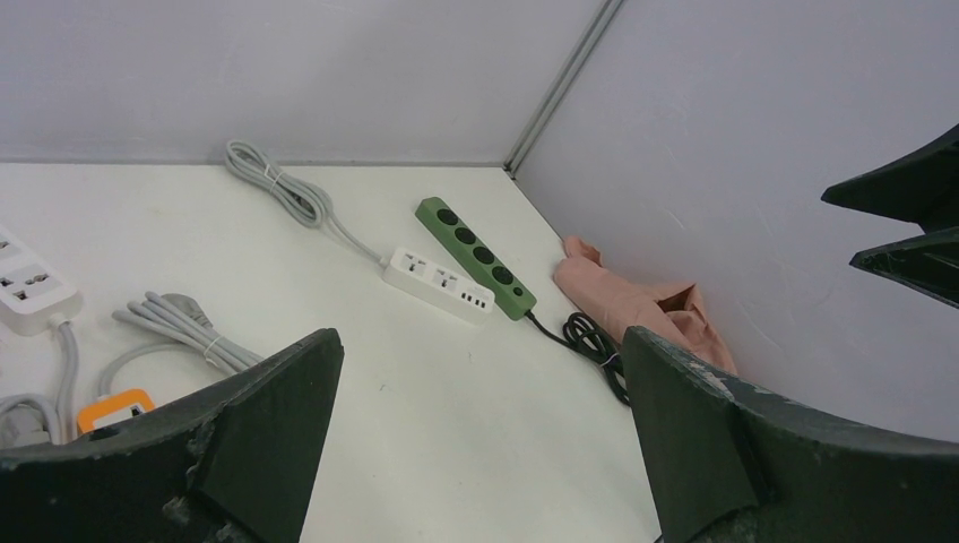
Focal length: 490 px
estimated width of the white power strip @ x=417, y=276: 5.4 centimeters
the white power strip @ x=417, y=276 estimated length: 15.6 centimeters
